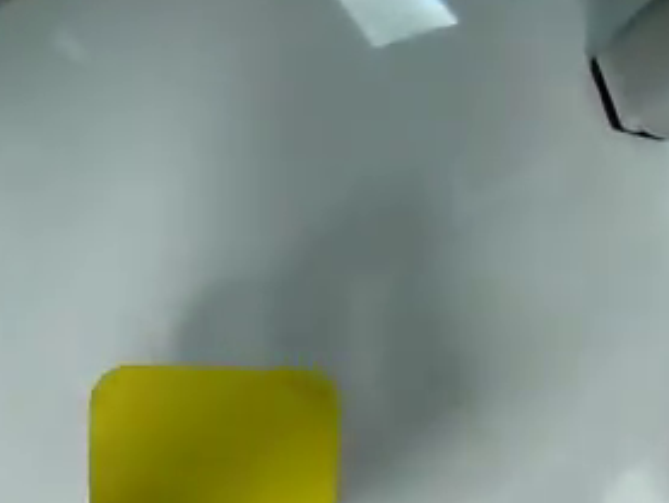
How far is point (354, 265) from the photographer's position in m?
0.166

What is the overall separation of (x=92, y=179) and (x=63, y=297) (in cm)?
4.1

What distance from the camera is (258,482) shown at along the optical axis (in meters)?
0.084

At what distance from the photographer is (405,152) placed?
0.180m

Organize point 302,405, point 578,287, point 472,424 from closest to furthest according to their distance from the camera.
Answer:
point 302,405 < point 472,424 < point 578,287

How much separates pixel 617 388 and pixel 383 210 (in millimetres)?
120

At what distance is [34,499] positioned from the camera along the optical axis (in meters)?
0.127

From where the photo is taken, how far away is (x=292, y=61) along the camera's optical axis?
0.179m

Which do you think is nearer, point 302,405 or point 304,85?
point 302,405

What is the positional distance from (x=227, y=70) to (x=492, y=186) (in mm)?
103

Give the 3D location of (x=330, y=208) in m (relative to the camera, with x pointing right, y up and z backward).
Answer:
(-0.001, 0.014, -0.169)

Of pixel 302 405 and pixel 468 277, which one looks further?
pixel 468 277

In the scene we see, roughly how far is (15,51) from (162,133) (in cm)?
7.4

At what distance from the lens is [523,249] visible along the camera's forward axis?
0.182 m

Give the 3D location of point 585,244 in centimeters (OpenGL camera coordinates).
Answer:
(10.3, 0.8, -19.0)

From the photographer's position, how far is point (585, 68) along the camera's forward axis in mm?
213

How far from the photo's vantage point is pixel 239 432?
86 mm

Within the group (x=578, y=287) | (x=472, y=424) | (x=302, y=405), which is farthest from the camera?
(x=578, y=287)

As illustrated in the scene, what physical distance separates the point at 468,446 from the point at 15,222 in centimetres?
17.2

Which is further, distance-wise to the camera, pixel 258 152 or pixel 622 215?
pixel 622 215

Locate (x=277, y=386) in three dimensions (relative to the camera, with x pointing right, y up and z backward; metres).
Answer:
(-0.010, -0.024, -0.090)

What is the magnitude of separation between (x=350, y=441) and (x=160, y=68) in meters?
0.144

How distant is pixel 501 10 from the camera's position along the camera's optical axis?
0.209 metres
